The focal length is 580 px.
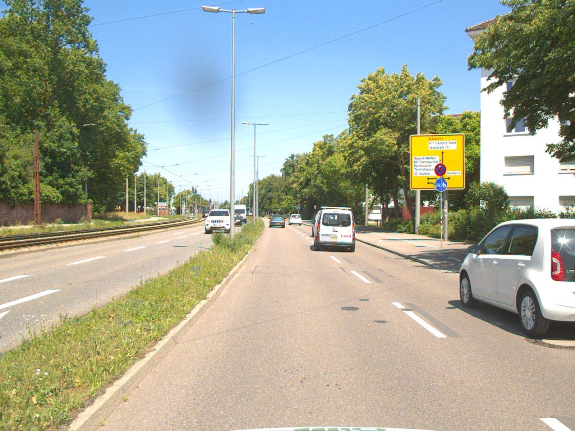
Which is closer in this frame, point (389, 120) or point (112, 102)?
point (389, 120)

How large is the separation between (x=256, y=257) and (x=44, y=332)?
44.4 feet

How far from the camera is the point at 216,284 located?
1116 cm

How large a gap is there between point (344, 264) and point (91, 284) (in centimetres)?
795

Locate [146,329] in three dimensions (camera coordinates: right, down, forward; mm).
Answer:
(-1560, 1206, 6488)

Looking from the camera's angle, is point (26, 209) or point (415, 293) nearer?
point (415, 293)

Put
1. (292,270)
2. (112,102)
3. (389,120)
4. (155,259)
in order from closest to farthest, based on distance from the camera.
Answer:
(292,270) < (155,259) < (389,120) < (112,102)

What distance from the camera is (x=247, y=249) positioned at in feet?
70.1

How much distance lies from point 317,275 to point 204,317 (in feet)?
20.5

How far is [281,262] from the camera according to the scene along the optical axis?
17829mm

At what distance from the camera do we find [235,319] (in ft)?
27.0

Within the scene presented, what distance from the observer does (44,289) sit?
11.3 metres

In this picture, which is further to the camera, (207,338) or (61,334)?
(207,338)

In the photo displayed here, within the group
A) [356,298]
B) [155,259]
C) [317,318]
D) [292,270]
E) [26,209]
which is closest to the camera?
[317,318]

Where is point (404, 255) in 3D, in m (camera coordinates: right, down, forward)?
(4.58, 1.50, 22.52)

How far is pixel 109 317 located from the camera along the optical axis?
7.49 metres

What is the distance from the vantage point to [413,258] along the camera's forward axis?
21580 millimetres

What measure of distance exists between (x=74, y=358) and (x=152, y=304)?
3.39 metres

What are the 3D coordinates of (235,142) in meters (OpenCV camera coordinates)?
(-1.92, -2.63, 21.81)

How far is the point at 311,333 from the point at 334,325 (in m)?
0.52

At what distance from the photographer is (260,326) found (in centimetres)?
771

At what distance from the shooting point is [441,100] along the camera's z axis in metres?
45.7

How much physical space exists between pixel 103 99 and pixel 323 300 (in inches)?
2476
